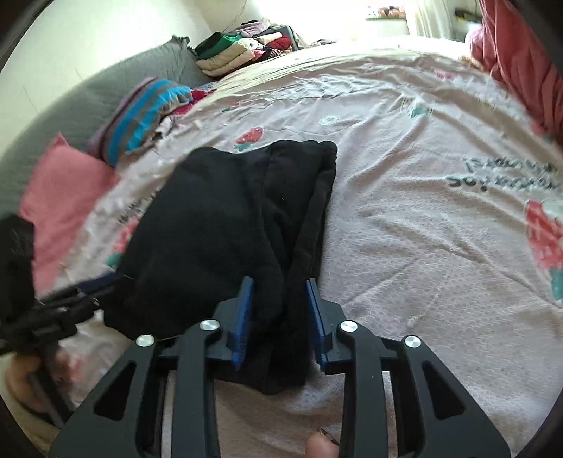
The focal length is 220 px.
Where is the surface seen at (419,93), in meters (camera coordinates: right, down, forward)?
(0.250, -0.245, 0.264)

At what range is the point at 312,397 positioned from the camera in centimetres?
9.4

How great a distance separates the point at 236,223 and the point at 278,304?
68 millimetres

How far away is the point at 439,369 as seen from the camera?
4.5 cm

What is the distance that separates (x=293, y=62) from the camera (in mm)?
817

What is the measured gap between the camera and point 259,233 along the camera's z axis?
136 millimetres

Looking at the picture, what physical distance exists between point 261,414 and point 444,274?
0.151 metres

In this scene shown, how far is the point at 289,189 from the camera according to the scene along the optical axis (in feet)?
0.513

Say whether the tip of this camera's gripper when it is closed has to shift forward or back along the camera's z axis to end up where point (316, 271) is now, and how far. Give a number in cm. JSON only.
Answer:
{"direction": "forward", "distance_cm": 2.4}

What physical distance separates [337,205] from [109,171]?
2.984 ft

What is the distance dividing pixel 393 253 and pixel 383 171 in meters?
0.097

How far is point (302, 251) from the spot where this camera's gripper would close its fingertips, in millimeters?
27

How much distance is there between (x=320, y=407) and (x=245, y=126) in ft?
1.495

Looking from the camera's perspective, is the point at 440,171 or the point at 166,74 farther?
the point at 166,74

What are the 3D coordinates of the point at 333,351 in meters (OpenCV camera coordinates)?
(0.019, 0.043, 0.067)

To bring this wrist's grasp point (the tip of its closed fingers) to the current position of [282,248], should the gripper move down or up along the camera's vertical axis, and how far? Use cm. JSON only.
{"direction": "up", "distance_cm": 2.6}

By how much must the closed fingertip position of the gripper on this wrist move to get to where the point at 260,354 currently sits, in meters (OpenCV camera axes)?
(-0.011, 0.028, -0.030)

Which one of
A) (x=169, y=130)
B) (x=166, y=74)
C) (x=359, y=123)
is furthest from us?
(x=166, y=74)

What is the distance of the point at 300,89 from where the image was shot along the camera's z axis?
0.429 meters

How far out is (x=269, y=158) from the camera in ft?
0.609

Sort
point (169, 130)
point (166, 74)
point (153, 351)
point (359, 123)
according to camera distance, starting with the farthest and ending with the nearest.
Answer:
1. point (166, 74)
2. point (169, 130)
3. point (359, 123)
4. point (153, 351)

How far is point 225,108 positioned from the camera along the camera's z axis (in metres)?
0.540

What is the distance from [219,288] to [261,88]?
1.989 feet

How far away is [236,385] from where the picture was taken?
11.3 cm

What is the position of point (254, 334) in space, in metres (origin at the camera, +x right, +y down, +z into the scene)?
(-0.013, 0.052, 0.101)

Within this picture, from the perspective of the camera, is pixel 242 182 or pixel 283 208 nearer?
pixel 283 208

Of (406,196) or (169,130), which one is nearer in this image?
(406,196)
